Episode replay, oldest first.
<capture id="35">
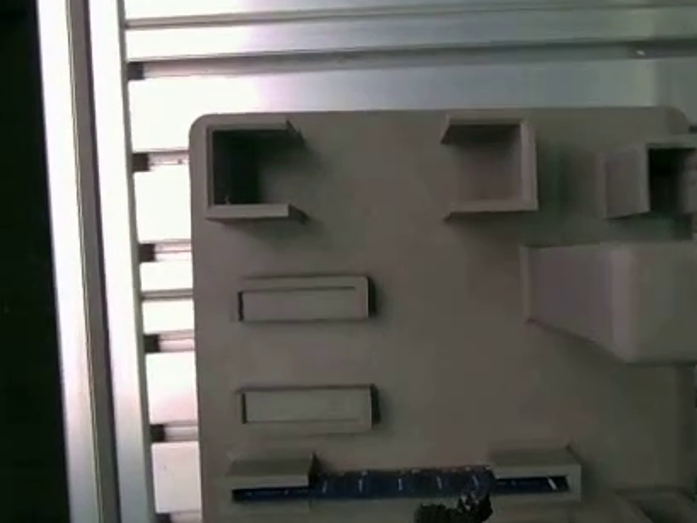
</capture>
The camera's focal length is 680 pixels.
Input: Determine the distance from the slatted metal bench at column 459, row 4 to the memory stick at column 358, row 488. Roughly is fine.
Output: Around 0.21 metres.
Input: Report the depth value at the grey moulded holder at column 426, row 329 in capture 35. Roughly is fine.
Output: Around 0.29 metres.
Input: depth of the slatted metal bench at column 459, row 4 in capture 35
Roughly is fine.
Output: Around 0.29 metres.
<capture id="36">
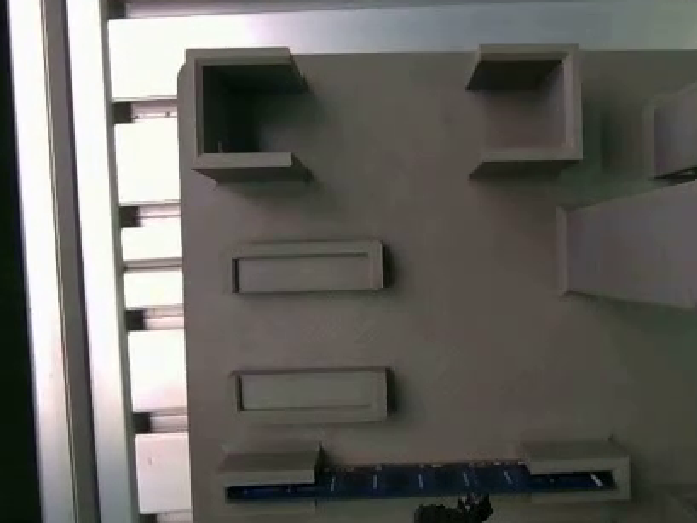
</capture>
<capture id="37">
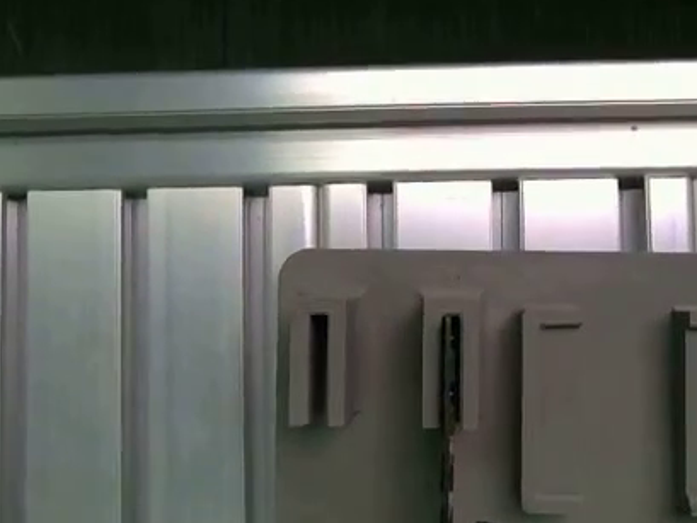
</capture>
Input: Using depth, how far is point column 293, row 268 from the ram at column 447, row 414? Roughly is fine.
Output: Around 0.07 metres.
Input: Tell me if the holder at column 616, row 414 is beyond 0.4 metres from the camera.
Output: No.
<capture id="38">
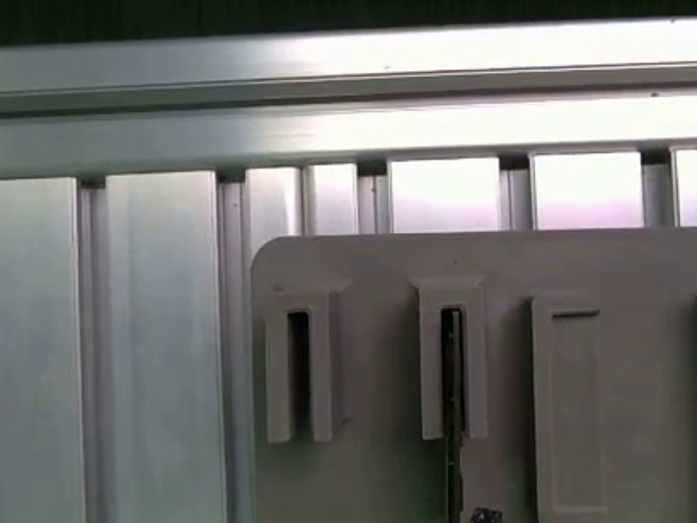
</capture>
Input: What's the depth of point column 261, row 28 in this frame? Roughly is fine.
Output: Around 1.02 metres.
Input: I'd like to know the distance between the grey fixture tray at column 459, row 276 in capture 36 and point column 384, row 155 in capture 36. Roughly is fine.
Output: Around 0.05 metres.
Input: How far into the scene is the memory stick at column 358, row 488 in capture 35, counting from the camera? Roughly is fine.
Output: Around 0.27 metres.
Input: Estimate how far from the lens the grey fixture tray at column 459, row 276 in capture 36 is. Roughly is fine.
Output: Around 0.25 metres.
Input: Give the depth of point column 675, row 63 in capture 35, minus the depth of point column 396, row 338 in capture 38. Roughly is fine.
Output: 0.11 metres.
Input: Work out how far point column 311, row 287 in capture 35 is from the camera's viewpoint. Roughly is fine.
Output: Around 0.28 metres.
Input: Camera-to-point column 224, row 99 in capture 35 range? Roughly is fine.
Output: Around 0.30 metres.
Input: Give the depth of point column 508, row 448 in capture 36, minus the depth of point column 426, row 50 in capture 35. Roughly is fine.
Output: -0.04 metres.
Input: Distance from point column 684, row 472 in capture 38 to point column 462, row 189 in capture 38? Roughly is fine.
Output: Around 0.10 metres.
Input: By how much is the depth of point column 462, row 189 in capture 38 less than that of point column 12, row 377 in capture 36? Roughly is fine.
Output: 0.91 metres.
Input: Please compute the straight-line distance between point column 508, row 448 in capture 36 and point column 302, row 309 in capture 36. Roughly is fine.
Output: Around 0.09 metres.
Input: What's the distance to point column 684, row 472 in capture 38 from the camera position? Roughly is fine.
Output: Around 0.17 metres.
